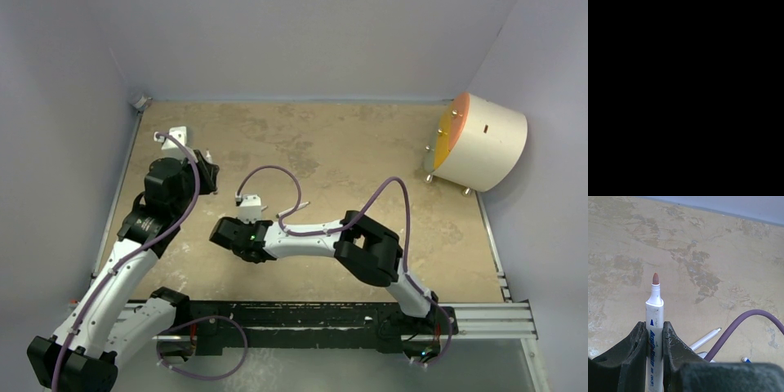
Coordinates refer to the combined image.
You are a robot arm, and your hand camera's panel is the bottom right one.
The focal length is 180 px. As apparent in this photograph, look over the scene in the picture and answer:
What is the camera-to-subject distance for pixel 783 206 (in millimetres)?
714

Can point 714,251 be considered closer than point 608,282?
No

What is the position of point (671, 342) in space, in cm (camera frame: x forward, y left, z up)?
(9.5, 0.8, -2.6)

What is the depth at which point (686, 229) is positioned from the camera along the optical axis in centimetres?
55.0

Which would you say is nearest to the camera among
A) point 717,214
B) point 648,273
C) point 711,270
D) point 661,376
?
point 661,376

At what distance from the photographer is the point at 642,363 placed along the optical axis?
0.093 meters

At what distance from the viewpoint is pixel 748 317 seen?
20.16 inches

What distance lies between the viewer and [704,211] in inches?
24.26

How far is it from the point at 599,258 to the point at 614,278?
0.203 ft

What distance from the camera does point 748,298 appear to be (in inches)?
21.39

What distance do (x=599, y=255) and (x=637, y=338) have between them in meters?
0.372

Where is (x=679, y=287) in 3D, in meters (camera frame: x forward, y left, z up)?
(0.458, 0.019, 0.016)

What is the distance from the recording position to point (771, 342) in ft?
1.684

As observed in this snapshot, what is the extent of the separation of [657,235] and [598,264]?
187 millimetres

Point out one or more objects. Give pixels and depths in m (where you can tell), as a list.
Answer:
- white pen (655,312): 0.114 m
- purple cable (756,312)
- loose pen (706,338): 0.428 m

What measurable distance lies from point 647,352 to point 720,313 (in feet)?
1.239

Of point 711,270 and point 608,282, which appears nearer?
point 608,282

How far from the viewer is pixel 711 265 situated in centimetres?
53.2
